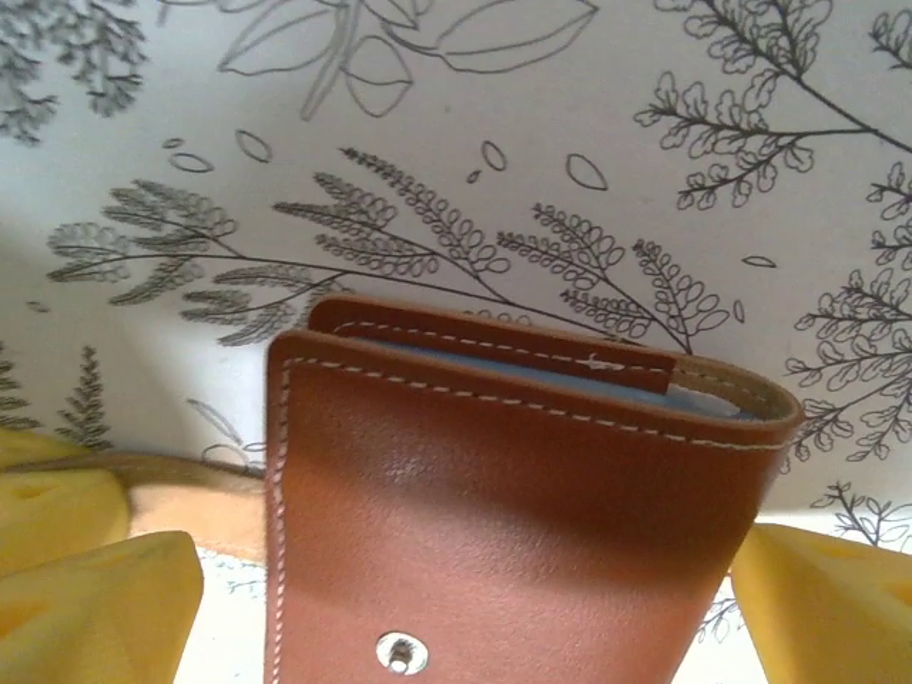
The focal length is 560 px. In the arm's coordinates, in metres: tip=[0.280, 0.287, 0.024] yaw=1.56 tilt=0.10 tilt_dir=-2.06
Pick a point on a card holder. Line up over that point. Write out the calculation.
Card holder: at (508, 505)
Spot straight below the gripper: (467, 553)
Offset right in the image ≈ 0.007 m
Offset up in the image ≈ 0.016 m
Image right, in the arm's axes = (cos(yaw), sin(yaw)) = (cos(1.56), sin(1.56)) = (0.011, 1.000)
Image up, in the arm's axes = (-sin(yaw), cos(yaw)) = (-1.000, 0.011)
Move = offset right × image right + offset up × image up = 0.007 × (0.011, 1.000) + 0.016 × (-1.000, 0.011) = (-0.016, 0.007) m
New position = tip + move = (0.280, 0.287) + (-0.016, 0.007) = (0.264, 0.294) m
Distance to move = √((-0.016)² + 0.007²) = 0.017 m
Lined up already (within 0.02 m)? 0.017 < 0.02, so yes
